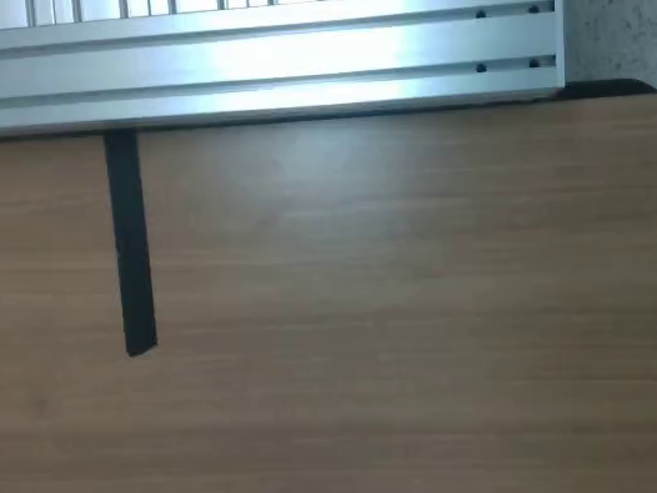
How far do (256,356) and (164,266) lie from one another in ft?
0.30

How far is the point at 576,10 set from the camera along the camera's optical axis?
1.14 m

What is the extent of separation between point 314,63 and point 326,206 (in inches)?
4.09

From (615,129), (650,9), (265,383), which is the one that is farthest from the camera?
(650,9)

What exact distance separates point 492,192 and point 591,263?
0.08 meters

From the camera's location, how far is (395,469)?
529 millimetres

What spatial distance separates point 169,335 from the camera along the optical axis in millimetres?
546

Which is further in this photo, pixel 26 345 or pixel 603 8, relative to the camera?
pixel 603 8

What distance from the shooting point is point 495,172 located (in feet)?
1.64

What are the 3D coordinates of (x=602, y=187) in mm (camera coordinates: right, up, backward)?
(177, 38, -491)

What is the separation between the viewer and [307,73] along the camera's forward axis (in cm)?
45.7

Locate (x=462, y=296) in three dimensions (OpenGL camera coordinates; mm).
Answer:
(91, -34, -511)

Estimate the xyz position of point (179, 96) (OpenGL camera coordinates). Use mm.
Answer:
(-92, 92, -476)

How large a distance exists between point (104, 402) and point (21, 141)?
194 millimetres

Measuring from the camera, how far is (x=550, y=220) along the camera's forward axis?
0.50 m

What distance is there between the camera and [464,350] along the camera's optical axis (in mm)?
515

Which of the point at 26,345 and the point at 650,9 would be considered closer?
the point at 26,345

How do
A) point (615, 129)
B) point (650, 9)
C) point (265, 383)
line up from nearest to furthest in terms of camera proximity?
point (615, 129) < point (265, 383) < point (650, 9)

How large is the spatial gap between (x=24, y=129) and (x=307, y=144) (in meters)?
0.18

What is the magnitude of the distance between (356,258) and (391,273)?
0.03 metres

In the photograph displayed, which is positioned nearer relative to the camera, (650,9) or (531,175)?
(531,175)

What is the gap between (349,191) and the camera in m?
0.52

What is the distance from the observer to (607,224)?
0.49 meters
